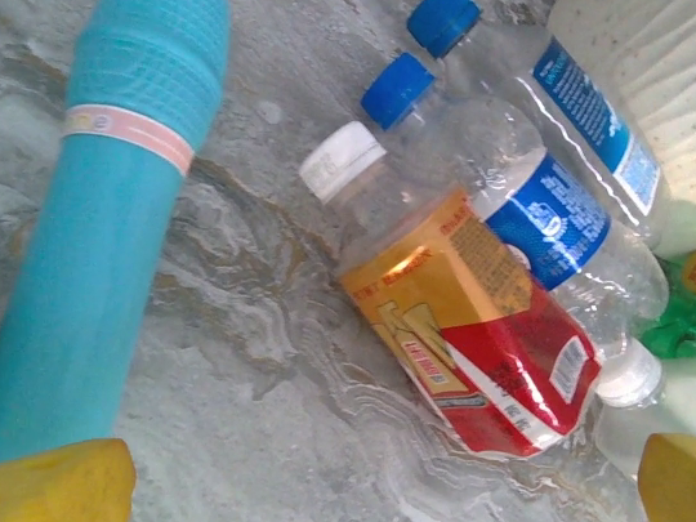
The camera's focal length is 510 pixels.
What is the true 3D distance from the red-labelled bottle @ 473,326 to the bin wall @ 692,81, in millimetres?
Approximately 175 millimetres
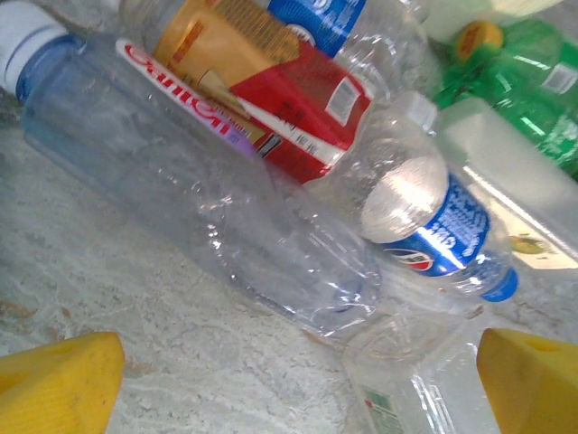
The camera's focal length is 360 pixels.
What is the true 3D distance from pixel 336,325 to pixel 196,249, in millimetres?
Approximately 72 millimetres
